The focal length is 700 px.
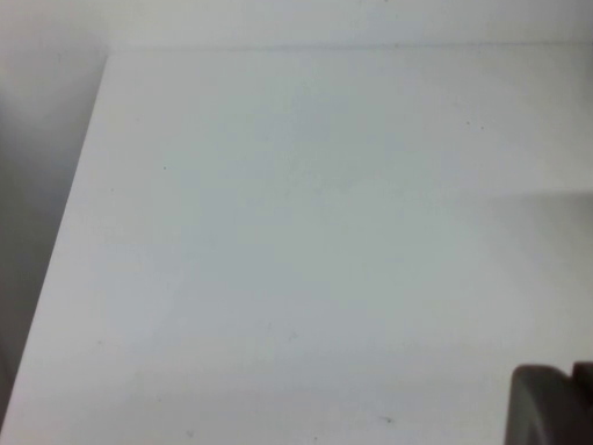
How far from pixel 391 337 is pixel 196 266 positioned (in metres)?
0.112

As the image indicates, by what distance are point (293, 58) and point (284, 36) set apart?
0.84 inches

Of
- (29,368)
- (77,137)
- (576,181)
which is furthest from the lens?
(77,137)

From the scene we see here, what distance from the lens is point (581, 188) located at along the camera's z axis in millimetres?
445

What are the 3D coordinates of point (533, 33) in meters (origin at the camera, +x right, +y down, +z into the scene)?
(0.200, -0.160, 0.604)

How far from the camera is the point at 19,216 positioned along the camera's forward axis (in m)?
0.673

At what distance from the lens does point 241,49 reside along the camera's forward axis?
0.588 metres

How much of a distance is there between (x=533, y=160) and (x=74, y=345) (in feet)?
1.022

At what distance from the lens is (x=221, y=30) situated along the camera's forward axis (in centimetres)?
57.5

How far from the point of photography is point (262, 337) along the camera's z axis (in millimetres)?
343

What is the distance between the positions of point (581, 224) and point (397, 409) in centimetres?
18.1

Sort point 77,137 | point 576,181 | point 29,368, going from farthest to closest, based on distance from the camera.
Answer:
point 77,137, point 576,181, point 29,368

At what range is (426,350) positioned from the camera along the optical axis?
339 millimetres

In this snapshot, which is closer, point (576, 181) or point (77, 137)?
point (576, 181)

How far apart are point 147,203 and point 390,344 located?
6.87 inches

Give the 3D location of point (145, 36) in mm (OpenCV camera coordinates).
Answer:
(-122, -151, 572)

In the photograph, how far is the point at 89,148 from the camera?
0.471 meters

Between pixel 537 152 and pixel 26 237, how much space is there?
1.580 feet

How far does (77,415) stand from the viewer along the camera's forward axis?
0.306 m

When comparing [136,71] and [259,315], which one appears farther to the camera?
[136,71]

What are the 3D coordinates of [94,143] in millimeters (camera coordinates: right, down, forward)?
(-137, -53, 475)

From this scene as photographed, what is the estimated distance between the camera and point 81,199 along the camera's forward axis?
426 millimetres
